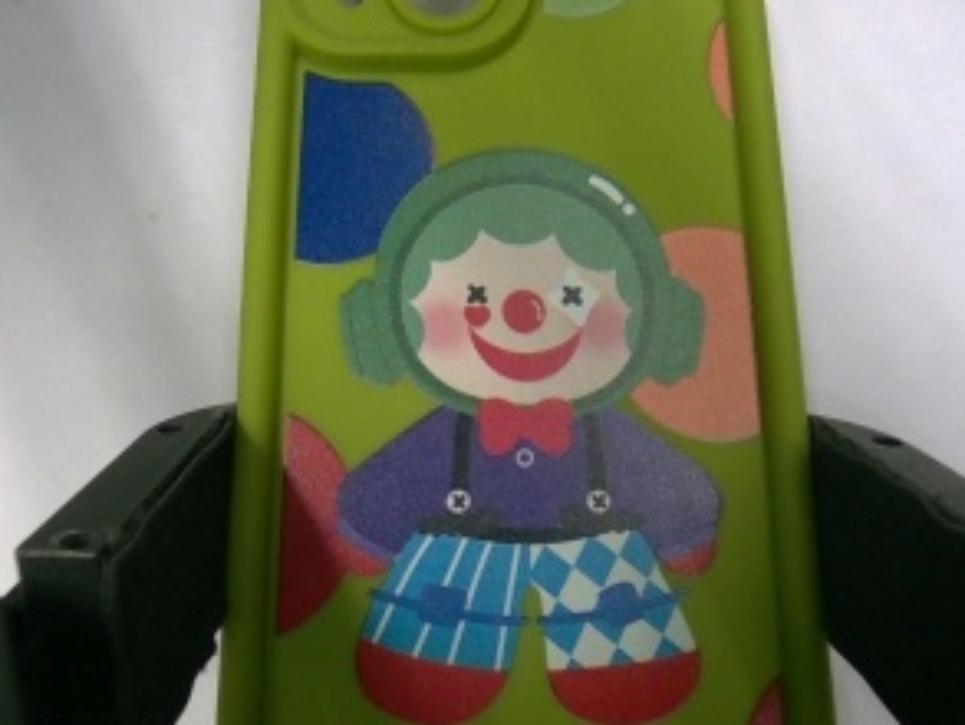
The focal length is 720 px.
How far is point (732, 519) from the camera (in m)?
0.079
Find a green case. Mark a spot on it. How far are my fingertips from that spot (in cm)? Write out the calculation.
Where the fingertips would meet: at (500, 437), depth ≈ 11.2 cm
Green case: at (525, 617), depth ≈ 7.6 cm
Forward = object depth − fingertip depth = 7.6 − 11.2 = -3.6 cm
Right of the fingertips ≈ 0.0 cm
Down from the fingertips ≈ 1.7 cm
Distance = √(forward² + right² + down²) = √((-3.6)² + 0.0² + 1.7²) = 4.0 cm
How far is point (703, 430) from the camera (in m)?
0.081
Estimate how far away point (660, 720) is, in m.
0.074
